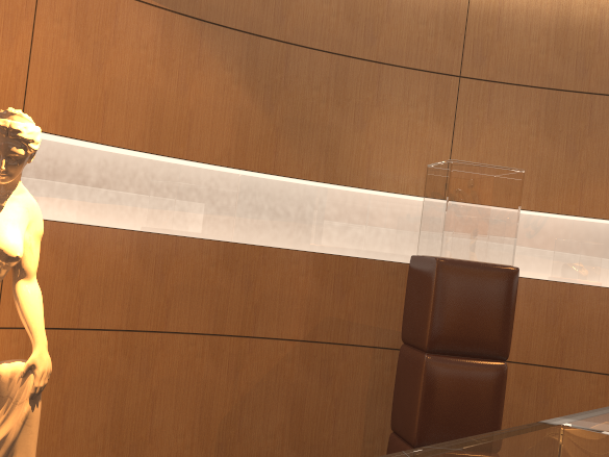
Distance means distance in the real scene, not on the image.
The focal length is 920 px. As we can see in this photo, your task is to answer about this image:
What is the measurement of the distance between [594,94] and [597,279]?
43.9 inches

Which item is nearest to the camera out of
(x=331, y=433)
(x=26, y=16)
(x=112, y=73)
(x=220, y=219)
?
(x=26, y=16)

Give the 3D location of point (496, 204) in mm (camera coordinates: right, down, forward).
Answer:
(980, -122, 4722)

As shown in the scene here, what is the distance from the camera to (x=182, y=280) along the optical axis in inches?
194

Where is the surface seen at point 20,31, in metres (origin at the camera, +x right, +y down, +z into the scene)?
(-1.28, -0.88, 4.17)

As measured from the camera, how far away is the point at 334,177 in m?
5.35

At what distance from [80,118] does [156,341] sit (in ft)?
4.03

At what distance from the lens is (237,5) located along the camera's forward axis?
5.04 meters

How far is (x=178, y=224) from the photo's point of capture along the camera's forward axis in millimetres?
4900

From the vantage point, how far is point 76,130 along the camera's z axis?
4.46 m

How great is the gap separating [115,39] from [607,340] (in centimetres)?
331

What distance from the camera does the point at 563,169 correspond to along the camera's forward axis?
18.3ft

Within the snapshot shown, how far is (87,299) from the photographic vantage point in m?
4.57

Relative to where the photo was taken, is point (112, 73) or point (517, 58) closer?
point (112, 73)

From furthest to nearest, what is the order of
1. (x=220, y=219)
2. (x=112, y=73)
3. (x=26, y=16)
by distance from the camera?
1. (x=220, y=219)
2. (x=112, y=73)
3. (x=26, y=16)

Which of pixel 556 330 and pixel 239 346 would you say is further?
pixel 556 330

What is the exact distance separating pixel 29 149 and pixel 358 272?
2.49m

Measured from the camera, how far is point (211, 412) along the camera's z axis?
506cm

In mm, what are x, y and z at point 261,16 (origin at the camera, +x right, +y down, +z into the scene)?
(-236, -1172, 5120)

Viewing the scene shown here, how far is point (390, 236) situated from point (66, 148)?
200 cm

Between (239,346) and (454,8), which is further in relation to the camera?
(454,8)

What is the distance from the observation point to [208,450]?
199 inches

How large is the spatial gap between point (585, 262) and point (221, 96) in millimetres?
2387
